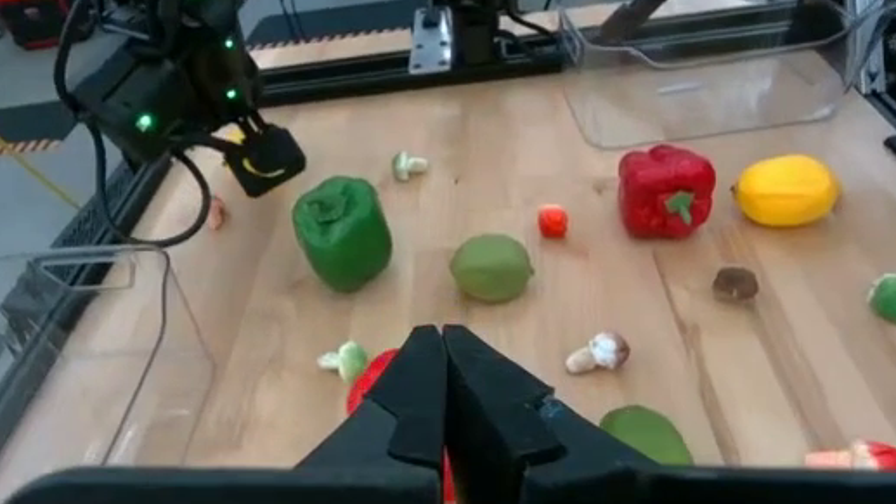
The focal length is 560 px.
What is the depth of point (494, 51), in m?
0.669
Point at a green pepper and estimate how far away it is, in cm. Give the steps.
Location: (344, 231)
Endpoints: (324, 181), (361, 287)
Span in the image = √((361 − 324)² + (287 − 181)²) = 112 px
Actual span ≈ 8.9 cm
Distance = focal length × actual span ÷ span in the image = 560 × 8.9 ÷ 112 = 44.5 cm
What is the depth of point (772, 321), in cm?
37.9
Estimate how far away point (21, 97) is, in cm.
328.4
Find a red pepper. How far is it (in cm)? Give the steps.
Location: (664, 189)
Endpoints: (667, 144), (667, 238)
Span in the image = 238 − 144 = 94 px
Actual span ≈ 7.3 cm
Distance = focal length × actual span ÷ span in the image = 560 × 7.3 ÷ 94 = 43.5 cm
